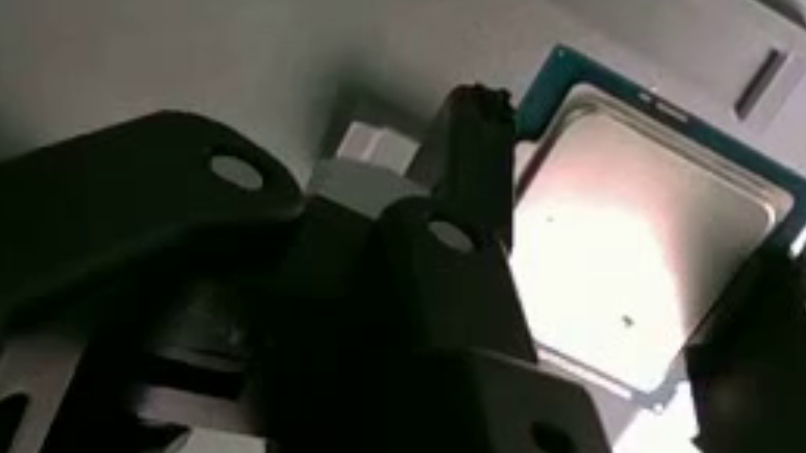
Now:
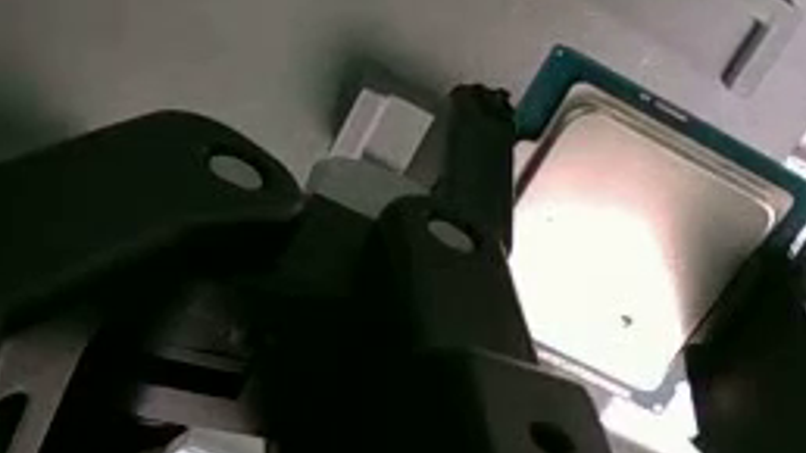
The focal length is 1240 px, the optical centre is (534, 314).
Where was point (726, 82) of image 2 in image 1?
[740, 113]
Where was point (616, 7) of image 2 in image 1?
[623, 33]
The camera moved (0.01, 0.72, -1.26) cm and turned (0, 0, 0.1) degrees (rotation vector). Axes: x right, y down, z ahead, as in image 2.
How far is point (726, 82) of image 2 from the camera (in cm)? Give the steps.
Same point in image 1: (740, 113)
Lens distortion: small
Without the rotation = (740, 113) rotated by (0, 0, -0.1) degrees = (740, 113)
Parallax in y = 113 − 82 = 31 px
Pixels from centre = 113 − 314 = -201 px
Depth = (focal length × move down − pixels from centre × move ahead) ÷ parallax = (1240 × 0.72 − (-201) × (-1.26)) ÷ 31 = (892.8 − 253.26) ÷ 31 = 639.54 ÷ 31 = 20.6 cm
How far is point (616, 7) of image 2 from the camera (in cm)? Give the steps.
Same point in image 1: (623, 33)
Lens distortion: small
Without the rotation = (623, 33) rotated by (0, 0, -0.1) degrees = (623, 33)
Parallax in y = 33 − 7 = 26 px
Pixels from centre = 33 − 314 = -281 px
Depth = (focal length × move down − pixels from centre × move ahead) ÷ parallax = (1240 × 0.72 − (-281) × (-1.26)) ÷ 26 = (892.8 − 354.06) ÷ 26 = 538.74 ÷ 26 = 20.7 cm
